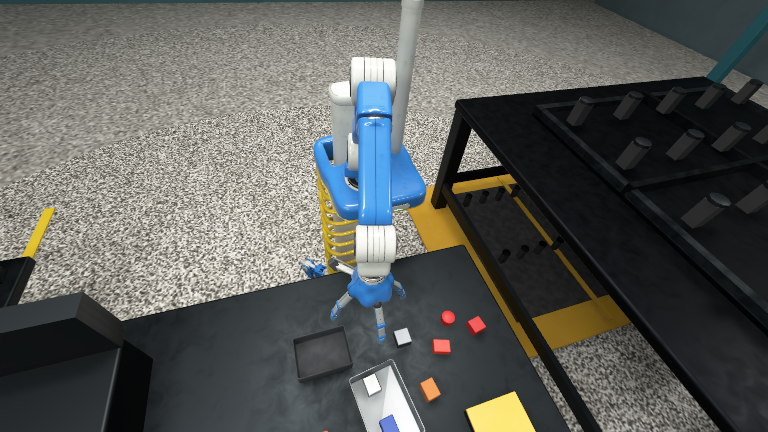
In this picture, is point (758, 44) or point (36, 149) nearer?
point (36, 149)

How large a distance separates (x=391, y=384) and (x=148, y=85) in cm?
402.3

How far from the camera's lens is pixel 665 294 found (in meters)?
1.137

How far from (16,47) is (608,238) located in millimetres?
6088

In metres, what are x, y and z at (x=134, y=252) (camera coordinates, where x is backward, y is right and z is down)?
(-2.097, -1.632, 0.239)

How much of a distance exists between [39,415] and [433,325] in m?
0.988

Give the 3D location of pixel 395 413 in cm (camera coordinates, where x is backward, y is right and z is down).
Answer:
(-89.4, 3.2, 55.0)

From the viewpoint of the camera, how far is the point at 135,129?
2.925 m

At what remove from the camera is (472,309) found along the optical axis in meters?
1.121

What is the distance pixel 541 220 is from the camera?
254.1cm

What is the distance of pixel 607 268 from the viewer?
1.191 m

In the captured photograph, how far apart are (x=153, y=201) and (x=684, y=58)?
7613 millimetres

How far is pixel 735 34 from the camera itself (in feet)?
16.387

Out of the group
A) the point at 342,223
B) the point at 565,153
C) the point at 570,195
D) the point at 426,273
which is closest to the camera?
the point at 426,273

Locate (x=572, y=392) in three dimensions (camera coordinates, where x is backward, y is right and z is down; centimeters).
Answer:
(-146.6, 86.2, 80.7)

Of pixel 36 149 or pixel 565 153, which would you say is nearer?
pixel 565 153

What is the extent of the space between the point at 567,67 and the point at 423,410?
5235 millimetres

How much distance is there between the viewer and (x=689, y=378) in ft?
3.150

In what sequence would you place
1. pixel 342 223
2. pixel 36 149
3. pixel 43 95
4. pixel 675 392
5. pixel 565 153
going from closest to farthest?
pixel 342 223, pixel 565 153, pixel 675 392, pixel 36 149, pixel 43 95

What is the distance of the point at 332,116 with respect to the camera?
1.026 metres

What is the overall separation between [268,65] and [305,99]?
92.2 cm

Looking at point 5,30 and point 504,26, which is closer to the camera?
point 5,30

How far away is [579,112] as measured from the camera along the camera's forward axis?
1.659 meters
